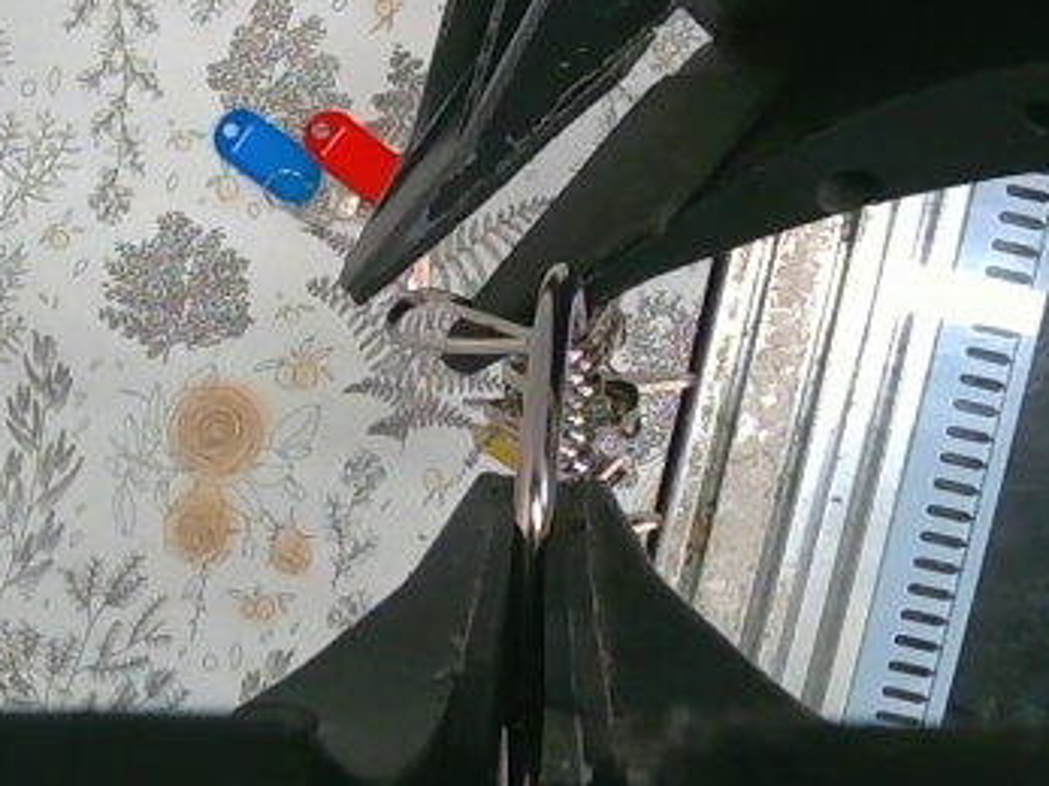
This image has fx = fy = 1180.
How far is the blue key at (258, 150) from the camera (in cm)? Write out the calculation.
True size ≈ 4.8 cm
Edge pixels: (219, 121), (314, 192)
Size in the image = √((314 - 219)² + (192 - 121)²) = 119 px
Distance = focal length × true size / size in the image = 1180 × 4.8 / 119 = 47.6 cm
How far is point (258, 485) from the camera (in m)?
0.482
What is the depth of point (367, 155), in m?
0.462
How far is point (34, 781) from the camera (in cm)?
3.2
